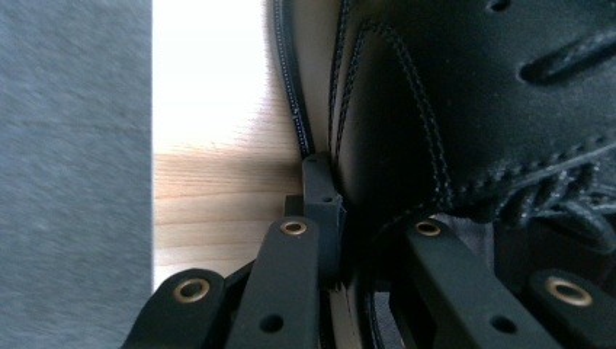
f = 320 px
The distance between the lens and point column 279, row 86 is 14.6 cm.
Of point column 384, row 192 and point column 160, row 21, the shallower in depth is point column 384, row 192.
Comparing point column 100, row 236 with point column 339, row 124, the object at greater depth is point column 100, row 236.
